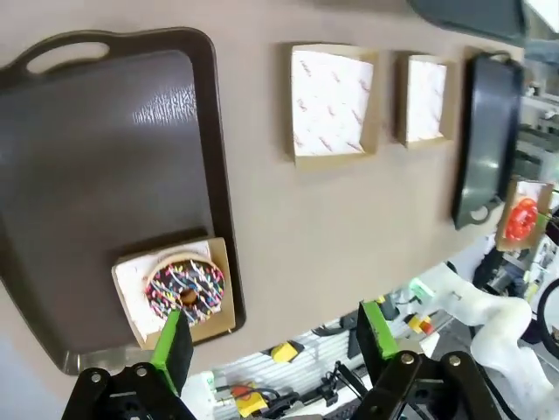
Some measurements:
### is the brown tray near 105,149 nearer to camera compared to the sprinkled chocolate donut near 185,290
Yes.

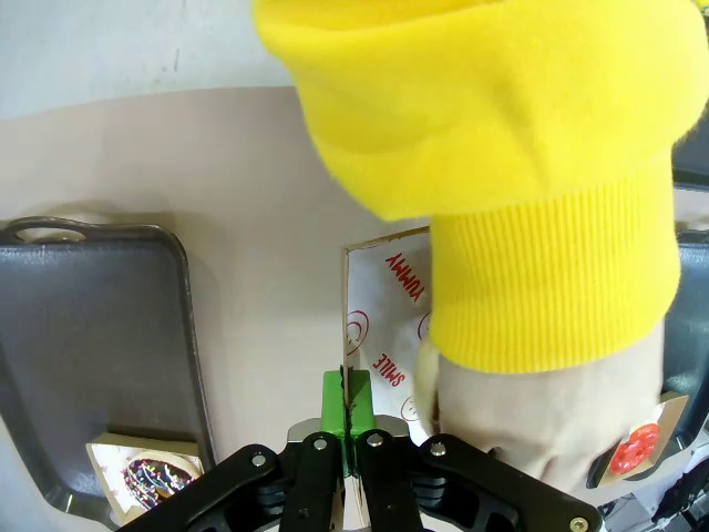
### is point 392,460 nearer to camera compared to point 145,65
Yes.

